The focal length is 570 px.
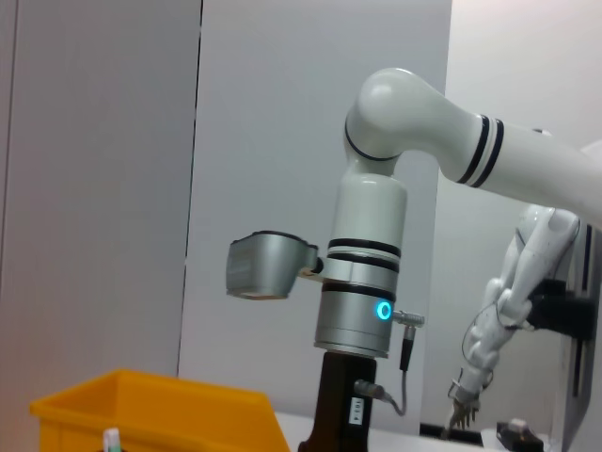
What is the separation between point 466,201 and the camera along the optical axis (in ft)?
8.57

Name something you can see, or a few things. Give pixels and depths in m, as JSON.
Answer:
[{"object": "yellow trash can", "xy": [160, 417], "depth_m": 0.630}]

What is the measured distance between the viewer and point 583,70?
242.1cm

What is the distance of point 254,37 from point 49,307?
53.1 centimetres

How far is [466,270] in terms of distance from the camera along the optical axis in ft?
8.57

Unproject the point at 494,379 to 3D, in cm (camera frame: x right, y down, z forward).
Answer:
(88.5, 67.3, 256.7)

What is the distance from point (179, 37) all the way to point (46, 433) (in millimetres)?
594

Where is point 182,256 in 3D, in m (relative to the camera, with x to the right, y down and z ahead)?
(-0.185, 0.047, 0.949)

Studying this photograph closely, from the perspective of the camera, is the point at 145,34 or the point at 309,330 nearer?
the point at 145,34

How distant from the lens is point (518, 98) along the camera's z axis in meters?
2.48

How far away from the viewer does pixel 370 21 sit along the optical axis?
34.87 inches

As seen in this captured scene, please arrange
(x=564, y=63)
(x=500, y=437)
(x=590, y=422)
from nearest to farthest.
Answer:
(x=590, y=422) < (x=500, y=437) < (x=564, y=63)

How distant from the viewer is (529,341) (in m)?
2.54

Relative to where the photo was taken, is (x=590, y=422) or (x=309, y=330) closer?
(x=309, y=330)

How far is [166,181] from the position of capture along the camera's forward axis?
871mm

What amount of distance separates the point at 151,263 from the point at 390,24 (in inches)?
20.11

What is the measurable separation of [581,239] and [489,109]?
2.640 feet

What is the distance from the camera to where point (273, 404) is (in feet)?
3.06
